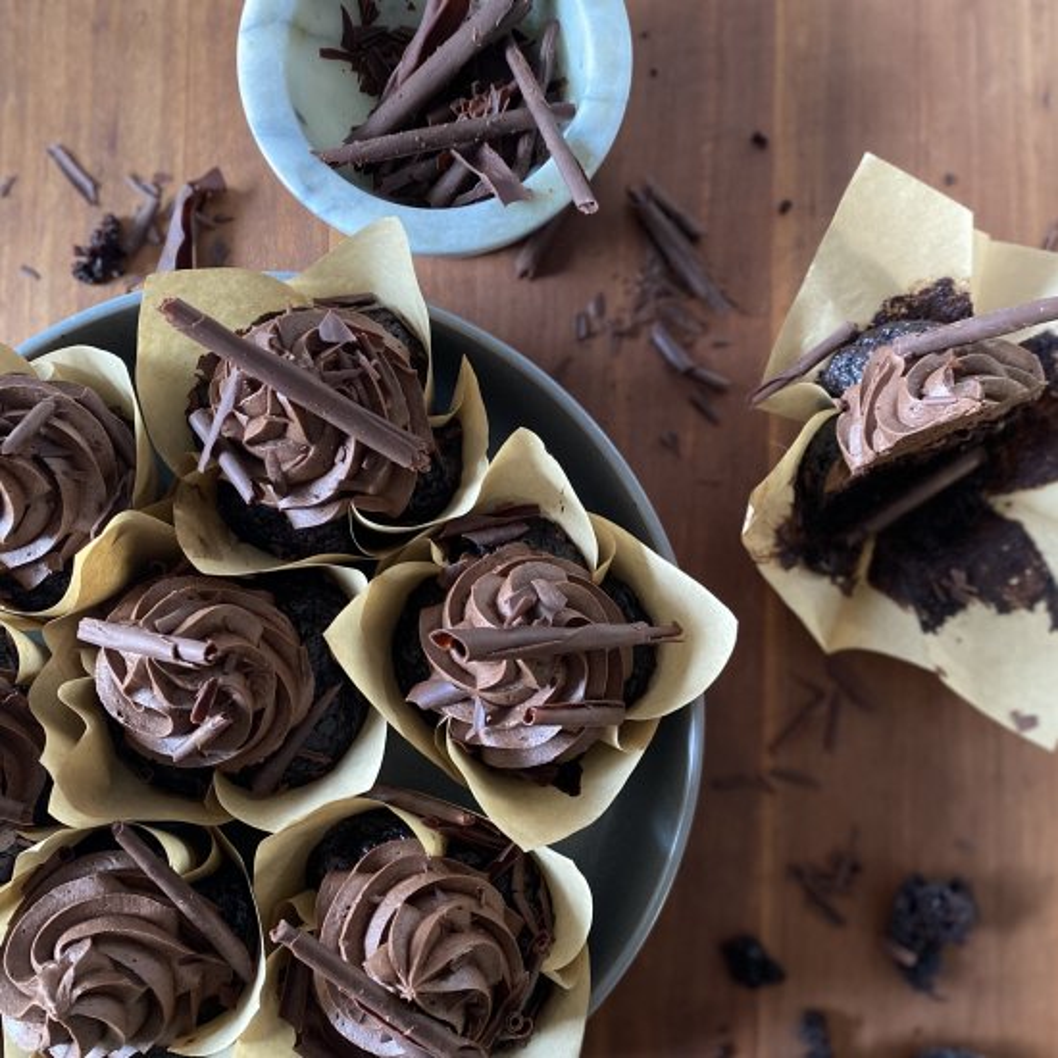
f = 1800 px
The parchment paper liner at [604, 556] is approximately 0.096 m in width.
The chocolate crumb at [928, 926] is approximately 0.026 m in width.
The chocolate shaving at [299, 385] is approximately 0.009 m in width.
